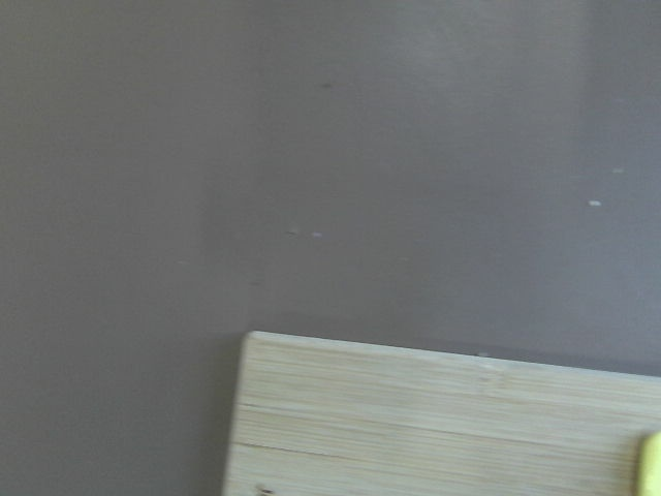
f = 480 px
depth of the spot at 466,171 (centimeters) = 29
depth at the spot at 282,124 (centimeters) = 31
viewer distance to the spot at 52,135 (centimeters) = 32
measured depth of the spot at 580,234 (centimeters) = 29
